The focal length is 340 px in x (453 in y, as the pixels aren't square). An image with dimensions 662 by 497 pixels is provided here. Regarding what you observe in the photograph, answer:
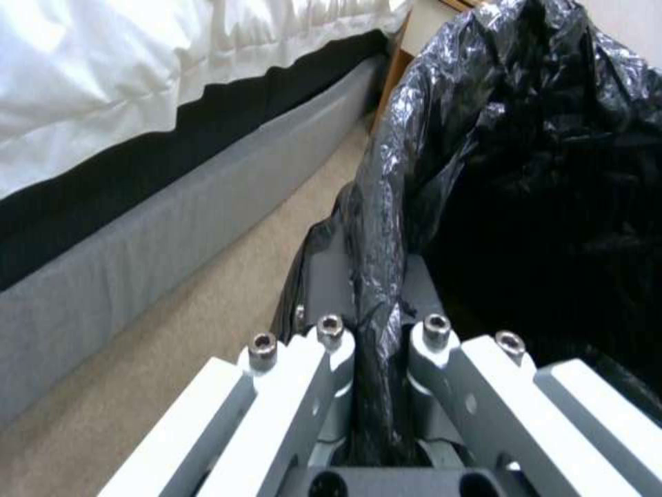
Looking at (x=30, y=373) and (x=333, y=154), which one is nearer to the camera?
(x=30, y=373)

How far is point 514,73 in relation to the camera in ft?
0.516

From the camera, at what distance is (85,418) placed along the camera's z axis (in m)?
0.480

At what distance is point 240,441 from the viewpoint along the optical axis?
6.5cm

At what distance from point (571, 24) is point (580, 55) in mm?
11

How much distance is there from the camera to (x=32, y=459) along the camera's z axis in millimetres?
434

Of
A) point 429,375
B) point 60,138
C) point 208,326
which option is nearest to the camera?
point 429,375

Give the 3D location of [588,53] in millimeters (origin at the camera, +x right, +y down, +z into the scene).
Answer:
(117, -66, 152)

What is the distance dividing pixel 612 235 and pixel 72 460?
0.605 meters

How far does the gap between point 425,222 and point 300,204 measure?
793mm

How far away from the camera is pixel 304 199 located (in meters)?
0.958

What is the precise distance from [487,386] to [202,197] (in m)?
0.585

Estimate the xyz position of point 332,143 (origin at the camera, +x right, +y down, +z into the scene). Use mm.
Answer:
(5, -253, 1107)

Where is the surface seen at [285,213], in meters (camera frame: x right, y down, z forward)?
(-0.120, -0.067, 0.894)

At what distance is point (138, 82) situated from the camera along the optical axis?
0.327m

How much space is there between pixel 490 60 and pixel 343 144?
109.7 cm

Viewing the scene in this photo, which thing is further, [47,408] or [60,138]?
[47,408]

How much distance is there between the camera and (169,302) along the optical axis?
2.069 feet

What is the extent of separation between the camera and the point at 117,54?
11.76 inches

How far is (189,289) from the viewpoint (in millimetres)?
661

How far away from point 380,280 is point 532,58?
0.395ft

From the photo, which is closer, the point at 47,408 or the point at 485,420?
the point at 485,420

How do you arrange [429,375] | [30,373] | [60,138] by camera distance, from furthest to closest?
[30,373] → [60,138] → [429,375]
